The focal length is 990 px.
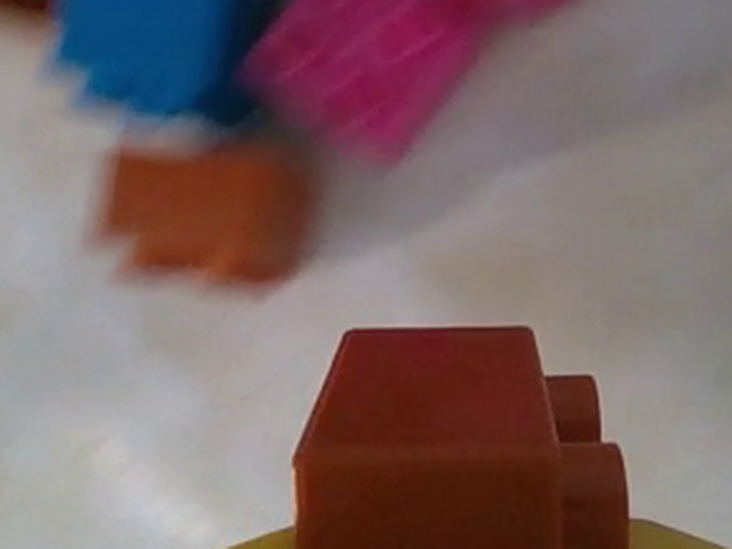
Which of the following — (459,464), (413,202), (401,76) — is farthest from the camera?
(413,202)

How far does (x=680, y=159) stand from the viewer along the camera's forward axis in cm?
18.5

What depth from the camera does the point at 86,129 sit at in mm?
219

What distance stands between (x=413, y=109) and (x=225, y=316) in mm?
60

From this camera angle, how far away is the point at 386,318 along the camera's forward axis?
20.1cm

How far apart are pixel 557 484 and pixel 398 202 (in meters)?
0.132

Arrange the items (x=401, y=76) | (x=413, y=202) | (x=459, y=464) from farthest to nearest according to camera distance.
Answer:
(x=413, y=202) > (x=401, y=76) > (x=459, y=464)

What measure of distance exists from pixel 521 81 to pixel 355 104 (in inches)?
1.42

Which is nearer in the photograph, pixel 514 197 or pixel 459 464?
pixel 459 464

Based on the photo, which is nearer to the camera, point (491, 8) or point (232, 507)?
point (491, 8)

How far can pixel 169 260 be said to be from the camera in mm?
187

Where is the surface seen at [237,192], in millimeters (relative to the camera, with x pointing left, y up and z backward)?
(22, 15, -176)

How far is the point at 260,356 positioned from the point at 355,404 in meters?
0.127

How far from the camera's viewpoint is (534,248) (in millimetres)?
193

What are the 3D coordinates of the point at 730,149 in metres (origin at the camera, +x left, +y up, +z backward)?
(-0.070, 0.024, -0.183)

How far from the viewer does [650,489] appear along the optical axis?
0.609 feet

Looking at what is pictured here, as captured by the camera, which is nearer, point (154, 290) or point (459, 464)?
point (459, 464)

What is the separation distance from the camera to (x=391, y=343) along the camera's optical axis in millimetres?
98

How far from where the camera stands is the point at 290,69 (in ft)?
0.596

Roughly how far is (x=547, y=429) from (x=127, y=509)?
15.6 centimetres

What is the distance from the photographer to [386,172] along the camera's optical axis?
0.201 metres

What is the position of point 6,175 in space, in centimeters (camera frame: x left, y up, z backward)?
(7.9, 2.2, -22.4)
